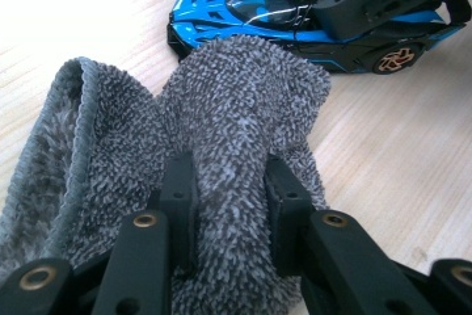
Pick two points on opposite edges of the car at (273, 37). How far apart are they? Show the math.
True span ≈ 14.4 cm
Edges: (168, 37), (447, 37)
Span in pixels = 447 − 168 = 279 px
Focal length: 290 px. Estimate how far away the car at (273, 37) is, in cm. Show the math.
Depth = focal length × true span / span in pixels = 290 × 14.4 / 279 = 15.0 cm
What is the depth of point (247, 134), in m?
0.075
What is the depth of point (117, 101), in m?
0.097
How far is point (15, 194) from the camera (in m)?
0.090
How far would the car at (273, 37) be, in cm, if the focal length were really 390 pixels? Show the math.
Depth = focal length × true span / span in pixels = 390 × 14.4 / 279 = 20.1 cm
